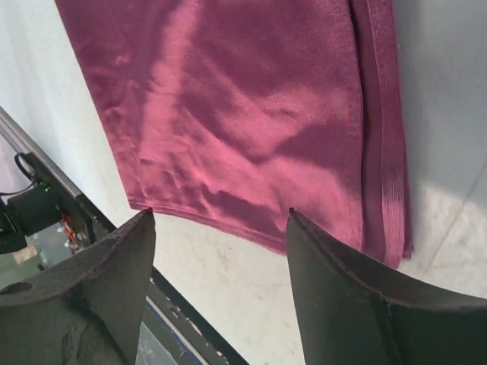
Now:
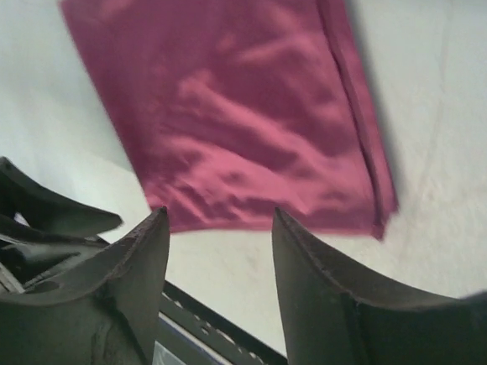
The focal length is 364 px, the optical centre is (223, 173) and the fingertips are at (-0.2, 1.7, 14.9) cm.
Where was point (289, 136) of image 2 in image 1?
[276, 122]
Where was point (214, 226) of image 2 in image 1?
[183, 213]
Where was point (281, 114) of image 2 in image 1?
[269, 90]
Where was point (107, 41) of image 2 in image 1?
out of view
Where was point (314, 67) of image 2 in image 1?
[322, 28]
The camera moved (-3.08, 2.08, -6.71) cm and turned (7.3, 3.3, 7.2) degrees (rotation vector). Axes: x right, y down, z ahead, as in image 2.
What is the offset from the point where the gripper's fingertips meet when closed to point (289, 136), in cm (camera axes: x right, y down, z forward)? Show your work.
Match in image 1: (276, 122)
Lens distortion: small
Without the rotation = (276, 122) rotated by (-7.3, -3.3, -7.2) degrees = (251, 164)
Shift in x = 251 − 289 = -38 px
Pixels from centre = 251 − 223 = 28 px
Depth = (focal length × move right − pixels from centre × move ahead) ÷ shift = (364 × (-3.08) − 28 × (-6.71)) ÷ (-38) = (-1121.12 − (-187.88)) ÷ (-38) = -933.24 ÷ (-38) = 24.6 cm
Right of the camera = (x − centre x) × depth ÷ focal length = (289 − 223) × 24.6 ÷ 364 = 4.5 cm
Down from the camera = (y − centre y) × depth ÷ focal length = (136 − 173) × 24.6 ÷ 364 = -2.5 cm
Offset = (right, down, depth) − fingertips = (4.5, -2.5, 24.6) − (-0.2, 1.7, 14.9) = (4.7, -4.2, 9.7) cm
Between the fingers? no
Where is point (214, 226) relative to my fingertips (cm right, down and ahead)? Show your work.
Match in image 1: (183, 213)
Lens distortion: small
Without the rotation = (183, 213) rotated by (-7.3, -3.3, -7.2) degrees = (169, 268)
Shift in x = 169 − 214 = -45 px
Pixels from centre = 169 − 223 = -54 px
Depth = (focal length × move right − pixels from centre × move ahead) ÷ shift = (364 × (-3.08) − (-54) × (-6.71)) ÷ (-45) = (-1121.12 − 362.34) ÷ (-45) = -1483.46 ÷ (-45) = 33.0 cm
Right of the camera = (x − centre x) × depth ÷ focal length = (214 − 223) × 33.0 ÷ 364 = -0.8 cm
Down from the camera = (y − centre y) × depth ÷ focal length = (226 − 173) × 33.0 ÷ 364 = 4.8 cm
Offset = (right, down, depth) − fingertips = (-0.8, 4.8, 33.0) − (-0.2, 1.7, 14.9) = (-0.6, 3.1, 18.1) cm
Between the fingers? no
